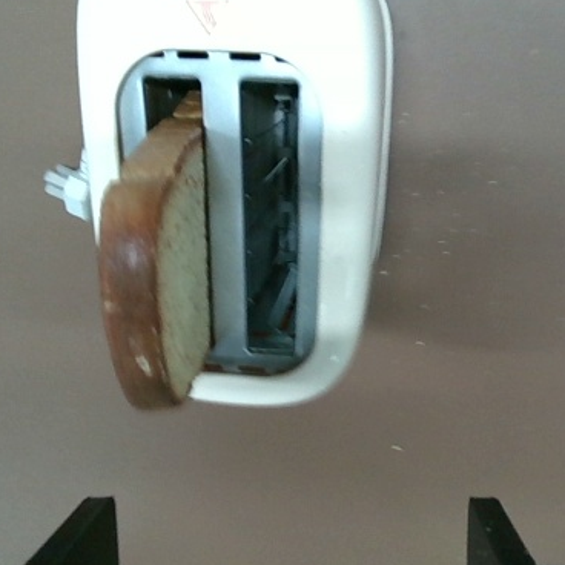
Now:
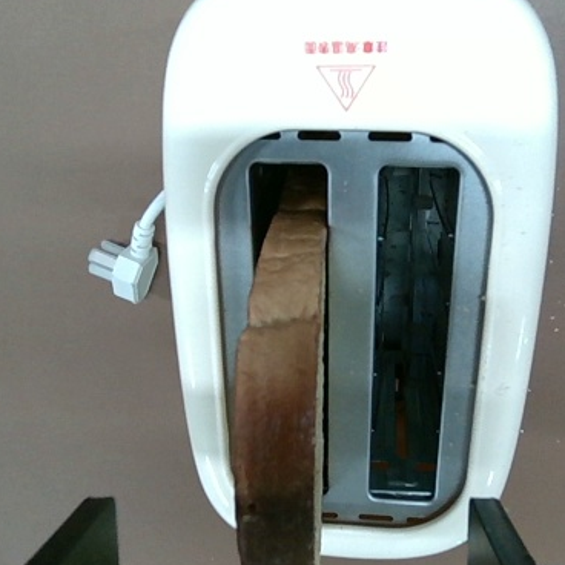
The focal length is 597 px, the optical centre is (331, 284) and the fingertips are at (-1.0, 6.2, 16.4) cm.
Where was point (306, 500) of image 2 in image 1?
[149, 292]
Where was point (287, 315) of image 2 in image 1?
[148, 174]
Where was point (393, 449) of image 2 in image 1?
[273, 324]
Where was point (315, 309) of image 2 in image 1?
[170, 173]
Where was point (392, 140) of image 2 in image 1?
[246, 59]
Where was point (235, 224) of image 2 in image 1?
[134, 126]
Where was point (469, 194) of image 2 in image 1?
[305, 102]
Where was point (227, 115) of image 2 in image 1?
[123, 39]
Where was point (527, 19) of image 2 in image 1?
out of view
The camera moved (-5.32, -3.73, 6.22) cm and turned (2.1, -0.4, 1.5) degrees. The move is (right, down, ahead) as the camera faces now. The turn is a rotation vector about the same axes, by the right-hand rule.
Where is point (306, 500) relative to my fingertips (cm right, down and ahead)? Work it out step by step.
Match in image 1: (149, 292)
Lens distortion: small
Without the rotation = (149, 292) rotated by (-2.1, 0.4, -1.5) degrees = (154, 319)
Parallax in y = 319 - 500 = -181 px
Pixels from centre = 319 - 284 = 35 px
Depth = (focal length * move down - pixels from centre * move ahead) / parallax = (597 * (-3.73) - 35 * 6.22) / (-181) = (-2226.81 - 217.7) / (-181) = -2444.51 / (-181) = 13.5 cm
Right of the camera = (x - centre x) * depth / focal length = (306 - 331) * 13.5 / 597 = -0.6 cm
Down from the camera = (y - centre y) * depth / focal length = (500 - 284) * 13.5 / 597 = 4.9 cm
From the fingertips = (right, down, depth) - fingertips = (-0.6, 4.9, 13.5) - (-1.0, 6.2, 16.4) = (0.4, -1.3, -2.9) cm
Would closing now pinch that exact spot? maybe
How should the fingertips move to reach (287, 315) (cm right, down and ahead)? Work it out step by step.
Match in image 1: (148, 174)
Lens distortion: small
Without the rotation = (148, 174) rotated by (-2.1, 0.4, -1.5) degrees = (151, 201)
Parallax in x = 151 - 287 = -136 px
Pixels from centre = 151 - 331 = -180 px
Depth = (focal length * move right - pixels from centre * move ahead) / parallax = (597 * (-5.32) - (-180) * 6.22) / (-136) = (-3176.04 - (-1119.6)) / (-136) = -2056.44 / (-136) = 15.1 cm
Right of the camera = (x - centre x) * depth / focal length = (287 - 331) * 15.1 / 597 = -1.1 cm
Down from the camera = (y - centre y) * depth / focal length = (315 - 284) * 15.1 / 597 = 0.8 cm
From the fingertips = (right, down, depth) - fingertips = (-1.1, 0.8, 15.1) - (-1.0, 6.2, 16.4) = (-0.1, -5.4, -1.3) cm
Would closing now pinch that exact spot? no
